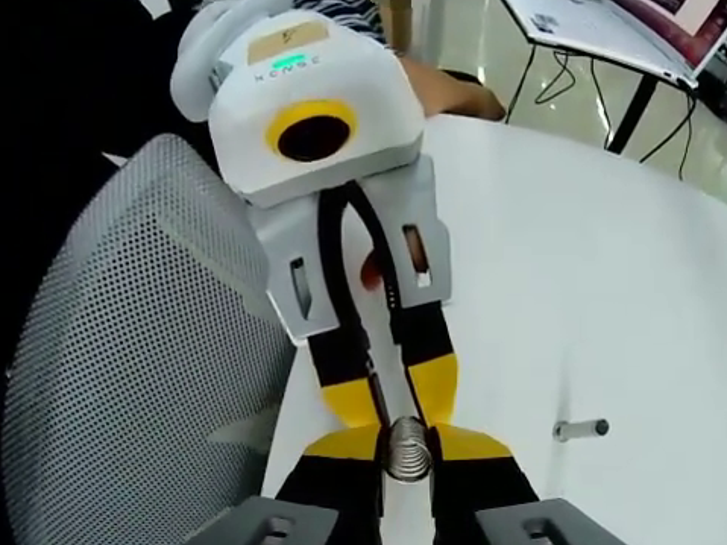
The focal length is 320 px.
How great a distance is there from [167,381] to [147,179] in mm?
124

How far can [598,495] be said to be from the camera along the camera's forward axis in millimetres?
151

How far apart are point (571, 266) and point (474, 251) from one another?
9.6 cm

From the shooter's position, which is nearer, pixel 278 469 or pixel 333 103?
pixel 333 103

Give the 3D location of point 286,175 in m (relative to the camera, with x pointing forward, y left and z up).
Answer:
(0.103, 0.026, 0.033)

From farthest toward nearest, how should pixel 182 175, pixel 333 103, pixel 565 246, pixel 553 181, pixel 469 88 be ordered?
pixel 469 88
pixel 553 181
pixel 565 246
pixel 182 175
pixel 333 103

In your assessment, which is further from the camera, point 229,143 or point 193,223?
point 193,223

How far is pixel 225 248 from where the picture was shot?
0.21 m

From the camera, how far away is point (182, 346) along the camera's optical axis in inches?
7.24

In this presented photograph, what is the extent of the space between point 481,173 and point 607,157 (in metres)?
0.20

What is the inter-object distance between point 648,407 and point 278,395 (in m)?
0.33

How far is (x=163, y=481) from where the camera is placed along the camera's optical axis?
0.15m

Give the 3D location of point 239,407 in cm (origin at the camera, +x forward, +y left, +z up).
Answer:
(22.1, 9.9, -10.2)

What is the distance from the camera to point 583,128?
1.47 metres

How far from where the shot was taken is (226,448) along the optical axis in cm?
20.5

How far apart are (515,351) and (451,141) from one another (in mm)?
251

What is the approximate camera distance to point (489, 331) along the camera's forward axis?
0.23 meters

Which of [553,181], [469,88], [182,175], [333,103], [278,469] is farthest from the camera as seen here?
[469,88]

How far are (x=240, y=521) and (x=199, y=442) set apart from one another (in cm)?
17.9

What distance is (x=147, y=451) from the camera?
151 mm

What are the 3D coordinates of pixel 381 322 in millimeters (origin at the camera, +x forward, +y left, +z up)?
(250, -14, -39)

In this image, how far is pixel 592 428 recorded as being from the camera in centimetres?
13.7

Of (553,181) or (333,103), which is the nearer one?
(333,103)
